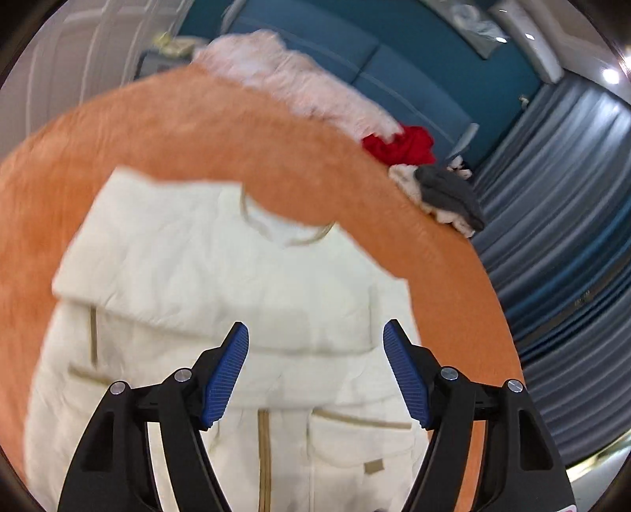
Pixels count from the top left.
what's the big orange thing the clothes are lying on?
It's a bed with an orange cover over it.
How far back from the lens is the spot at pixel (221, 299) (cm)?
26.7 cm
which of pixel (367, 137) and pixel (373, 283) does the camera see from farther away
Pixel (367, 137)
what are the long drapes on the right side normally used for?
Curtains are normally used to cover a window and block out light.
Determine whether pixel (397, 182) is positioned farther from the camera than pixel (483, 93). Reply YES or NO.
NO
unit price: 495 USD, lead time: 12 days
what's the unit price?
The unit price is 495 USD.
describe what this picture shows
A two-fingered gripper with blue tips is over a bed with an orange cover, with white clothing laid out in front, a pale pink bundle and red and dark grey cloth farther back, and grey-blue curtains on the right.
